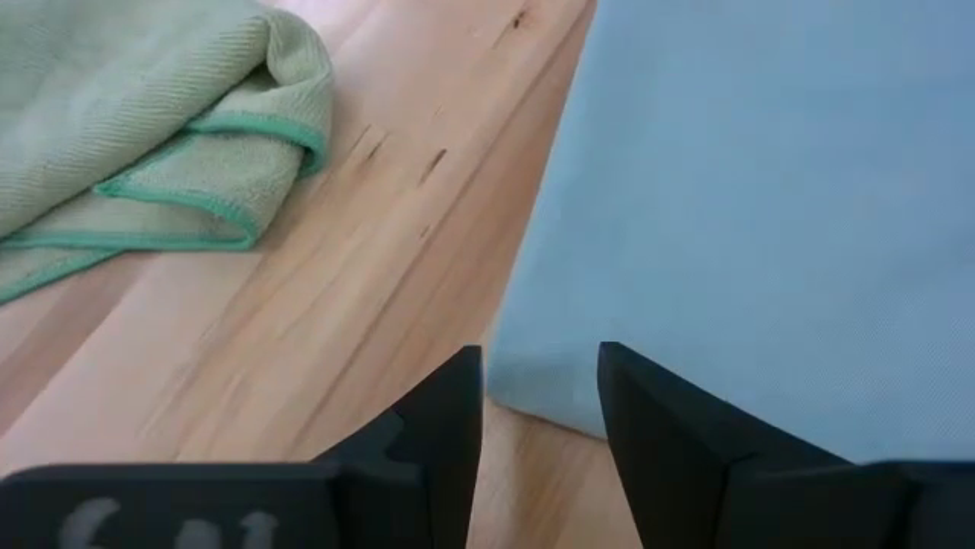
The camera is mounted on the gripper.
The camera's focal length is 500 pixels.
Along where the gripper points, the separation between its tips and the towel at (168, 105) is 0.100 m.
Per the wrist feed, pointing the jaws at the cloth at (750, 244) needs a move up.
To line the gripper up with the towel at (168, 105), it should move 0.134 m to the left and 0.054 m up.
To grasp the cloth at (750, 244), the jaws have to slide right.
The cloth at (750, 244) lies ahead of the gripper tips, along the gripper axis, by 0.031 m.
